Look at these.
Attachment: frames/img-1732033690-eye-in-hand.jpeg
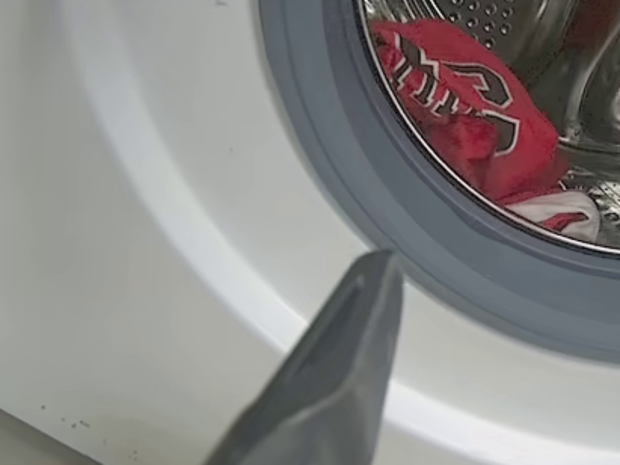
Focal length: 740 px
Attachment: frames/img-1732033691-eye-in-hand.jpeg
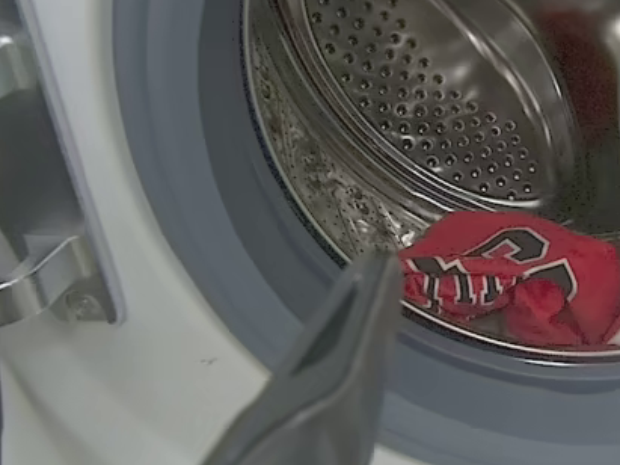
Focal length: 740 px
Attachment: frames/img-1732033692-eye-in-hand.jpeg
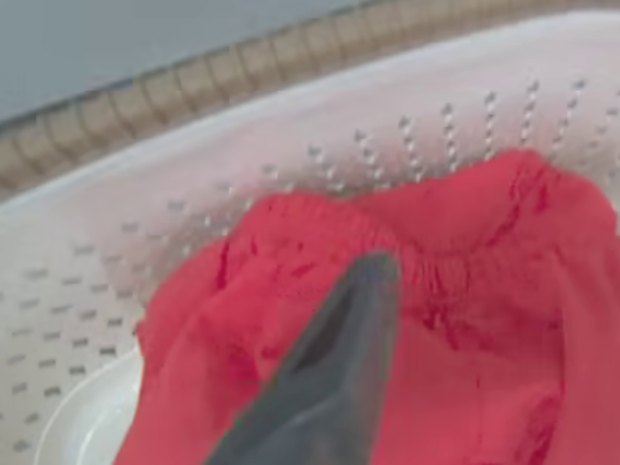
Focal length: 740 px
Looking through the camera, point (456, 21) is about 6.6 inches away.
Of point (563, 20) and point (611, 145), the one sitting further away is point (611, 145).
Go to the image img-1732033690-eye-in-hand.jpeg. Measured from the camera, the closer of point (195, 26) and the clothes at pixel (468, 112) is point (195, 26).
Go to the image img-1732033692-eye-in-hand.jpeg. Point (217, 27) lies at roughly 11.6 inches from the camera.
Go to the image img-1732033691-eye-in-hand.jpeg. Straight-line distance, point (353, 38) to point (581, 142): 8.6 inches.
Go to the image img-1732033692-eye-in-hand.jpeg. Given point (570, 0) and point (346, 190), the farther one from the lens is point (346, 190).
